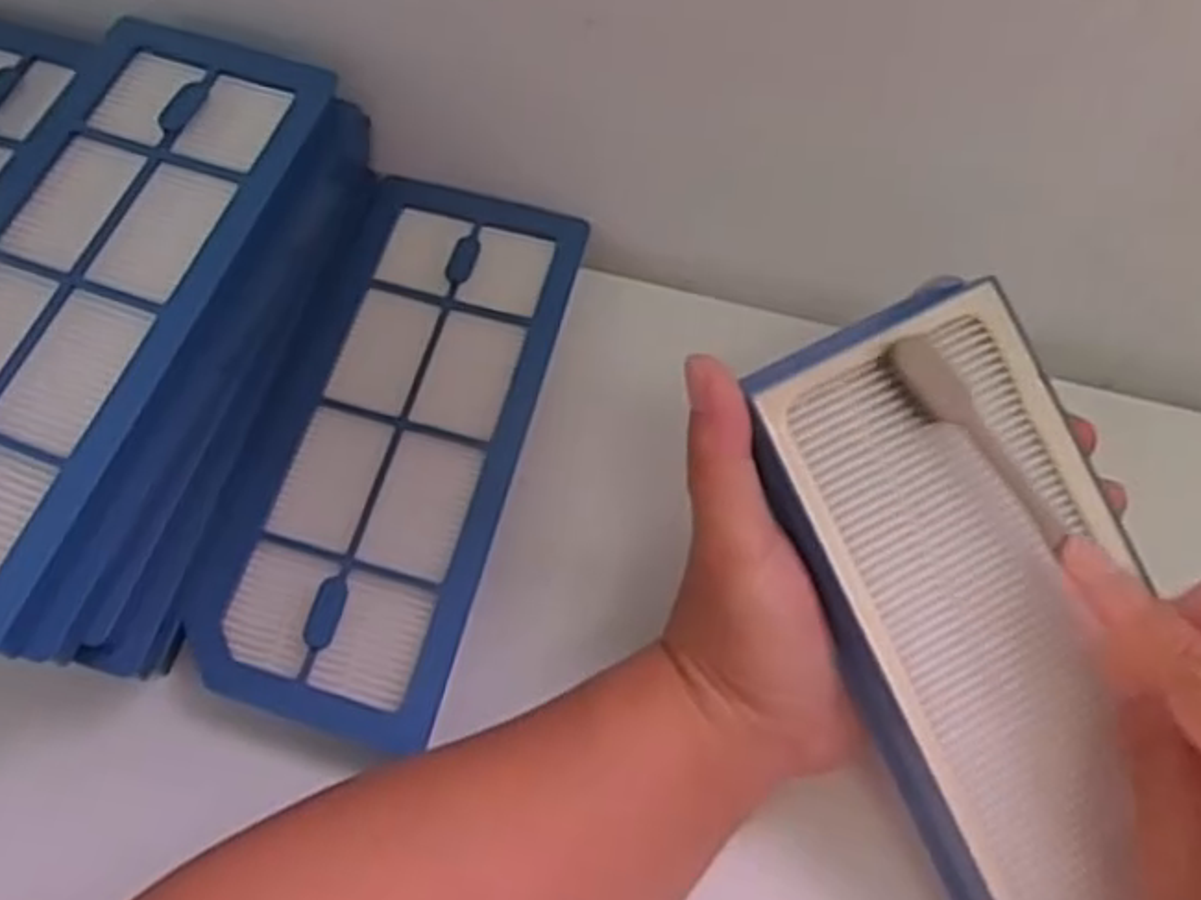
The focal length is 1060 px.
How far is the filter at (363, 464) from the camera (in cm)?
37.8
